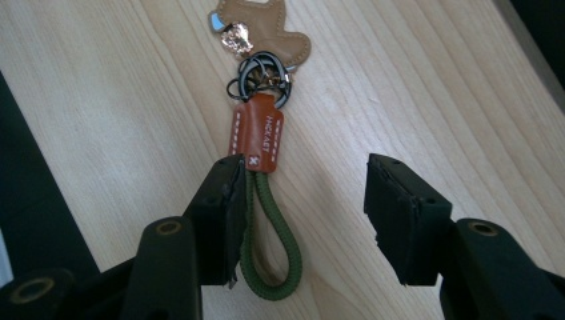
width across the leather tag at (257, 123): 0.024 m
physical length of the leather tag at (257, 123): 0.038 m
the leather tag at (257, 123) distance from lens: 0.144 m
